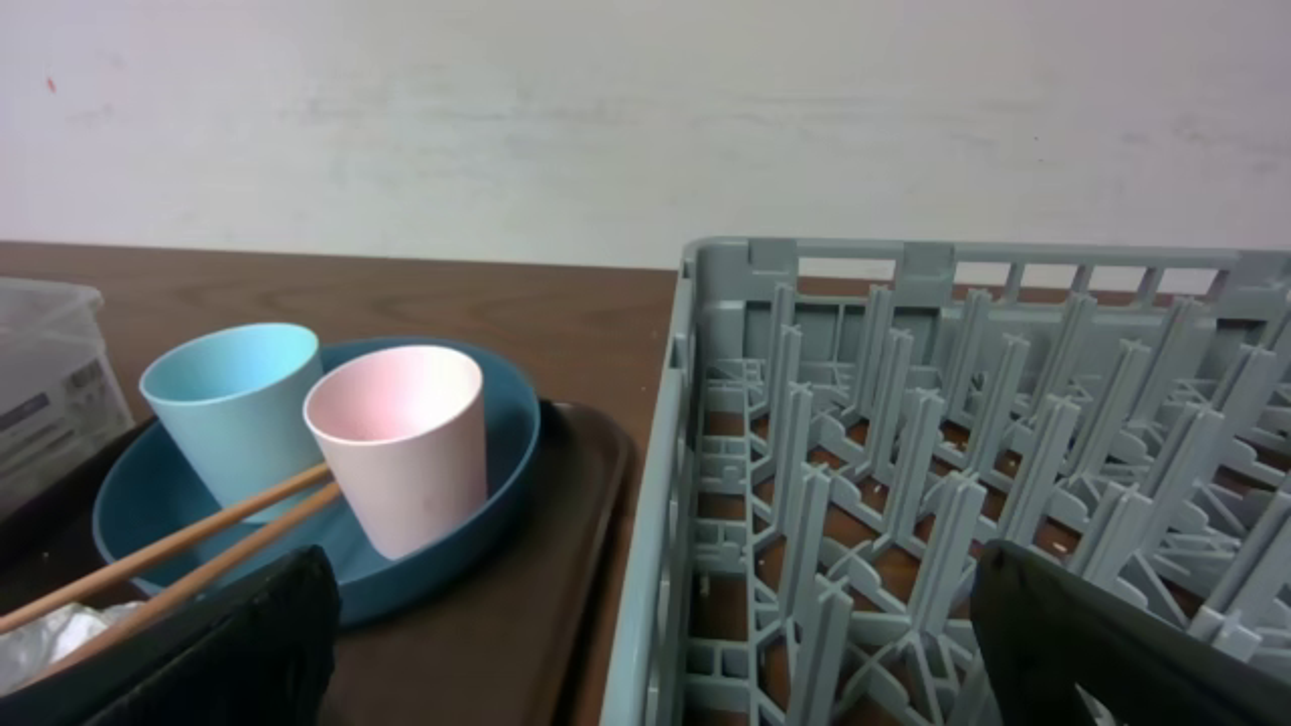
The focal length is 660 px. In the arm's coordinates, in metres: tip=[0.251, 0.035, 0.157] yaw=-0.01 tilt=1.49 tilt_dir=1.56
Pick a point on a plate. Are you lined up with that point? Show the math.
Plate: at (154, 497)
Spot straight below the gripper: below the image
Offset right in the image ≈ -0.238 m
Offset up in the image ≈ 0.172 m
Image right, in the arm's axes = (cos(yaw), sin(yaw)) = (cos(-0.01), sin(-0.01)) = (1.000, -0.010)
Image up, in the arm's axes = (-sin(yaw), cos(yaw)) = (0.010, 1.000)
Move = offset right × image right + offset up × image up = -0.238 × (1.000, -0.010) + 0.172 × (0.010, 1.000) = (-0.236, 0.174) m
Goal = tip + move = (0.251, 0.035) + (-0.236, 0.174) = (0.015, 0.209) m
Length of the move = √((-0.236)² + 0.174²) = 0.293 m
Lined up (within 0.02 m)? 0.293 ≥ 0.02, so no
